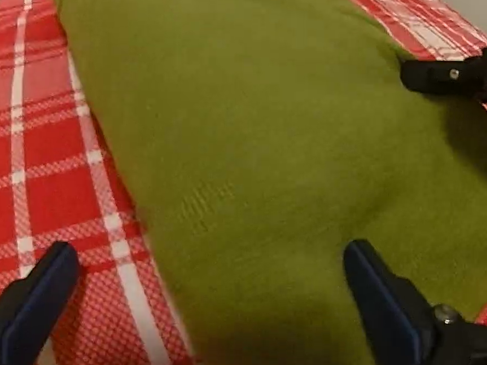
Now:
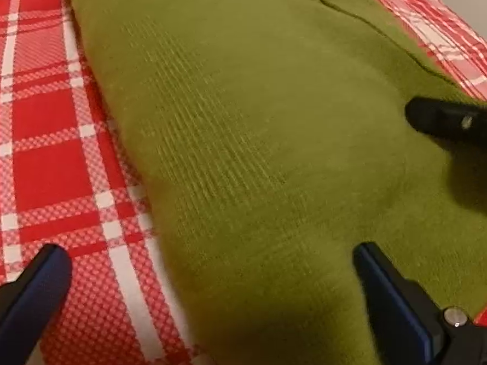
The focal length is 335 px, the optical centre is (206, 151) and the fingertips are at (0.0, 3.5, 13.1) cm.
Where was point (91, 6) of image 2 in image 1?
[92, 38]
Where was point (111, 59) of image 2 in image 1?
[110, 89]
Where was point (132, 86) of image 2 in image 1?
[133, 116]
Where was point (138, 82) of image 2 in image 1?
[139, 112]
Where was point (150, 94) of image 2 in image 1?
[150, 124]
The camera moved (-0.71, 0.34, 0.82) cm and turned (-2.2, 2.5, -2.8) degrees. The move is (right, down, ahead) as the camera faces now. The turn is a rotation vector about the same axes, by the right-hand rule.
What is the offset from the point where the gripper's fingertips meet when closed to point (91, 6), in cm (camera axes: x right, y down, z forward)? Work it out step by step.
In image 1: (92, 38)
Lens distortion: too large to triangulate
Estimated depth ≈ 15.0 cm
Right of the camera ≈ -5.8 cm
Down from the camera ≈ -7.3 cm
From the fingertips = (right, down, depth) - fingertips = (-5.8, -7.3, 15.0) - (0.0, 3.5, 13.1) = (-5.8, -10.8, 1.9) cm
Between the fingers? no
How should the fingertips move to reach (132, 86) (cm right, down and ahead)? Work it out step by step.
In image 1: (133, 116)
Lens distortion: small
Corrected for the turn = (133, 116) rotated by (2.2, -2.5, 2.8) degrees = (119, 99)
Shift in x = 119 - 132 = -13 px
Pixels from centre = 119 - 206 = -87 px
Depth = (focal length * move right - pixels from centre * move ahead) / shift = (335 * (-0.71) - (-87) * 0.82) / (-13) = (-237.85 - (-71.34)) / (-13) = -166.51 / (-13) = 12.8 cm
Right of the camera = (x - centre x) * depth / focal length = (132 - 206) * 12.8 / 335 = -2.8 cm
Down from the camera = (y - centre y) * depth / focal length = (86 - 151) * 12.8 / 335 = -2.5 cm
From the fingertips = (right, down, depth) - fingertips = (-2.8, -2.5, 12.8) - (0.0, 3.5, 13.1) = (-2.8, -6.0, -0.3) cm
Between the fingers? no
